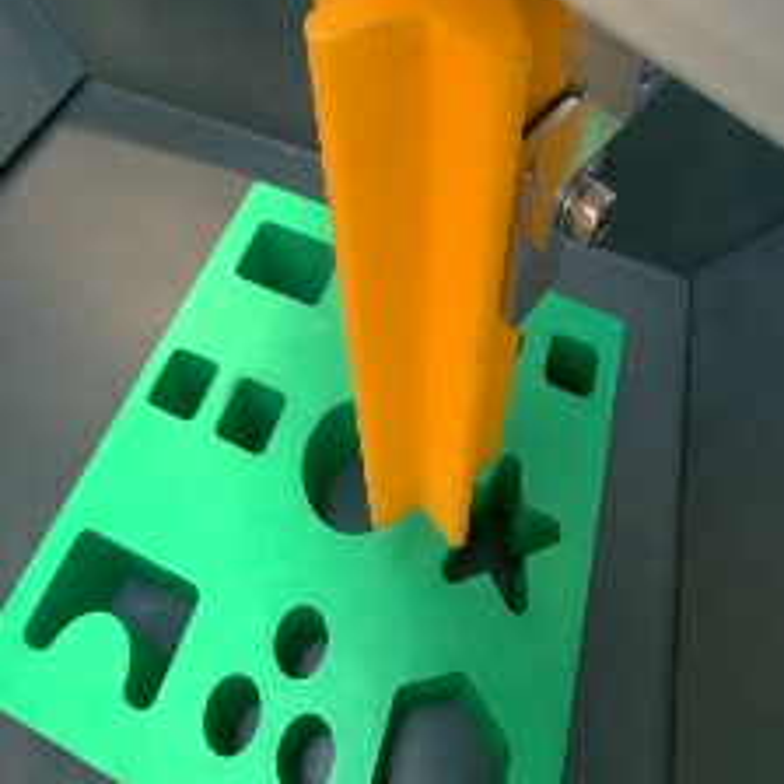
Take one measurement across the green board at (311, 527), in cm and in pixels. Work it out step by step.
Real span ≈ 22.7 cm
Opposite edges: (100, 447), (578, 630)
Span in the image = √((578 - 100)² + (630 - 447)²) = 512 px
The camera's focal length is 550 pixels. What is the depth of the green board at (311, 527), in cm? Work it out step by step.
Distance = focal length × real span / span in the image = 550 × 22.7 / 512 = 24.4 cm
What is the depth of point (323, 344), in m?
0.29
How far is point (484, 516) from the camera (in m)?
0.29
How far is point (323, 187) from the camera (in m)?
0.40
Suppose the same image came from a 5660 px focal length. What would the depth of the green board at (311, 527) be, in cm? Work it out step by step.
Distance = focal length × real span / span in the image = 5660 × 22.7 / 512 = 250.9 cm
